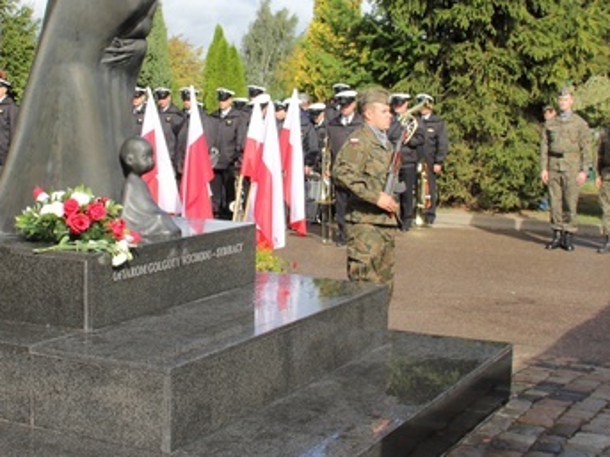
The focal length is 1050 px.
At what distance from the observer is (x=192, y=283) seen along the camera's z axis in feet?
20.2

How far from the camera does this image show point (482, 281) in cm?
1181

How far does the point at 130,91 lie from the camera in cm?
636

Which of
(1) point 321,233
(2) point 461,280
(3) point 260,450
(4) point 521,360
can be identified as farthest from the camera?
(1) point 321,233

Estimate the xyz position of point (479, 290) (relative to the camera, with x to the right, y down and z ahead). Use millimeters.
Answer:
(1787, 635, 11199)

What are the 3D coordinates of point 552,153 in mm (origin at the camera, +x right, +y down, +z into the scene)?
(3489, -1074, 15355)

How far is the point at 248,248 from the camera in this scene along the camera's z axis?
672cm

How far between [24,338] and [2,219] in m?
1.21

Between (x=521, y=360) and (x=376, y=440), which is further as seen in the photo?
(x=521, y=360)

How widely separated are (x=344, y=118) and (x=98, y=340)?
1117 cm

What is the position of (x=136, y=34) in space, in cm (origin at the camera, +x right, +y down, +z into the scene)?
(-102, -117, 624)

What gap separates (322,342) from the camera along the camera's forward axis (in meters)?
5.96

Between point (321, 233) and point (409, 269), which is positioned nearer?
point (409, 269)

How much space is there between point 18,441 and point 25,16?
2008 centimetres

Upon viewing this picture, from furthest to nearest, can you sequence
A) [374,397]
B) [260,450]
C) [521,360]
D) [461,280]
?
[461,280], [521,360], [374,397], [260,450]

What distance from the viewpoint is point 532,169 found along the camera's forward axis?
19.1m

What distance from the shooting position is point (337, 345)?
6175 millimetres

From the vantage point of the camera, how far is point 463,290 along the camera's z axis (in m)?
11.2

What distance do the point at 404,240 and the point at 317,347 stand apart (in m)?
9.55

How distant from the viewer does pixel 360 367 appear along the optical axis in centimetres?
627

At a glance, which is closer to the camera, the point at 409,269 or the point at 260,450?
the point at 260,450

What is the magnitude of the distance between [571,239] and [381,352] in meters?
9.02

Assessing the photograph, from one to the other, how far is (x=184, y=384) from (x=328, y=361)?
1.56 metres
